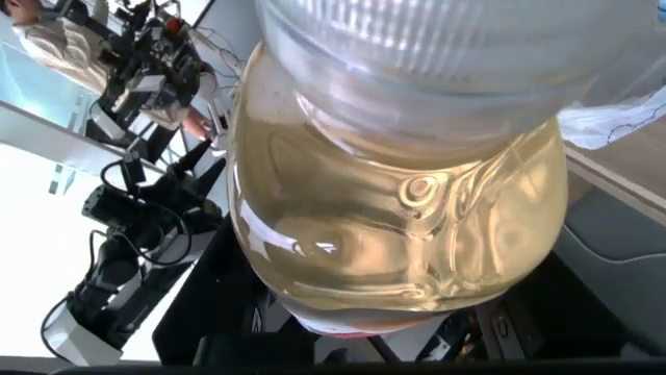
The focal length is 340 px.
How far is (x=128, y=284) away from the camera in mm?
505

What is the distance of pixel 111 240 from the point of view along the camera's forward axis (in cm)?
47.9

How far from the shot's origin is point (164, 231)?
0.499 m

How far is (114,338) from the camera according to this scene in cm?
51.2

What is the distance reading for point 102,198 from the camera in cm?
45.2

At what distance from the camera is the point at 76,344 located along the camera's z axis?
0.472 meters

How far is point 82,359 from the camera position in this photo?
1.562 ft

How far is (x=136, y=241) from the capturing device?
48.0cm

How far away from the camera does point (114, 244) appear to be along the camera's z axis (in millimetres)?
481
